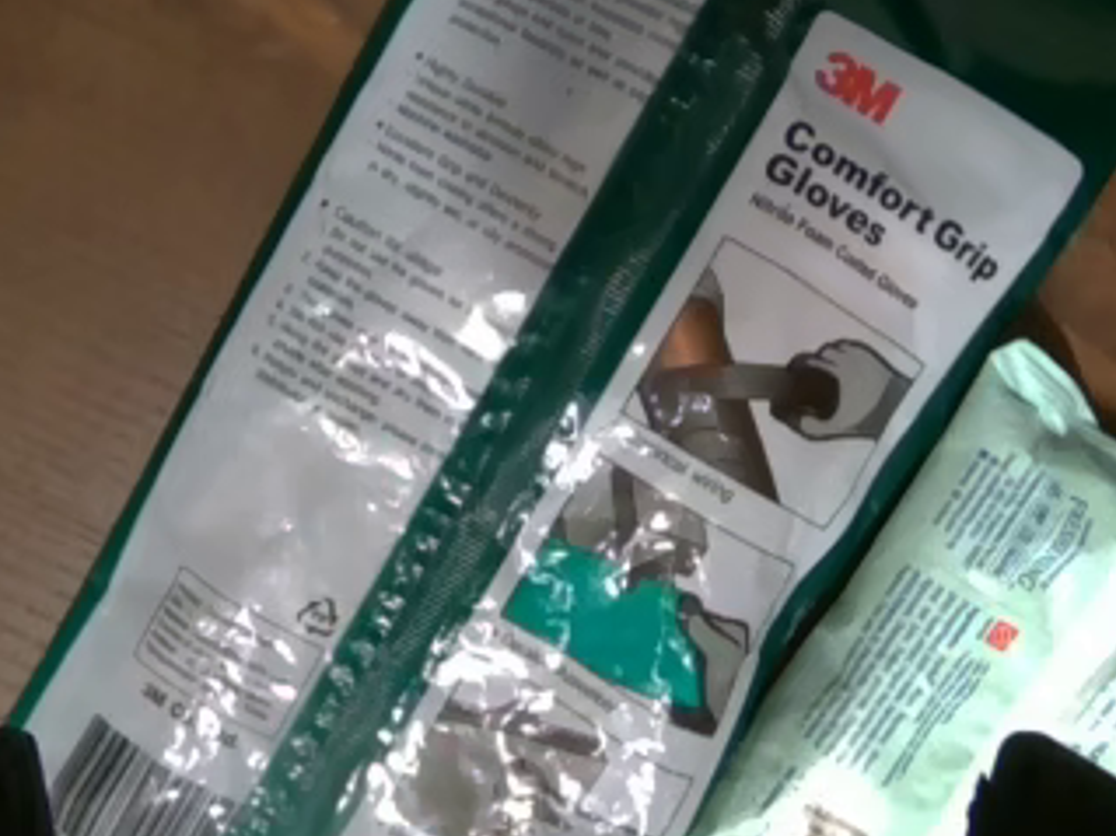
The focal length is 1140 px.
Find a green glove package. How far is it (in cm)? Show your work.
Pixel: (760, 75)
Edge pixels: (255, 265), (814, 605)
Apparent size = √((814 − 255)² + (605 − 265)²) = 654 px
Actual size ≈ 12.9 cm
Depth = focal length × actual size / apparent size = 1140 × 12.9 / 654 = 22.5 cm
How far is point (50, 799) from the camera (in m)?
0.238
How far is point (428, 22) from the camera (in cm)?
22.0
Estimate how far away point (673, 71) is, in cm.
21.2
